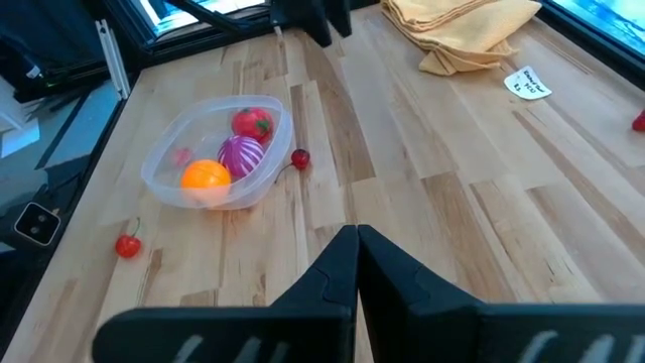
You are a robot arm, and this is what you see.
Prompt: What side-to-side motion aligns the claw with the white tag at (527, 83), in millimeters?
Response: Close to 248 mm right.

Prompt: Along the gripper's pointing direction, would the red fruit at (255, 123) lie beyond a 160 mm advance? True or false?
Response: True.

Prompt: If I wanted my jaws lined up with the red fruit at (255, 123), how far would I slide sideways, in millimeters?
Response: It's 104 mm left.

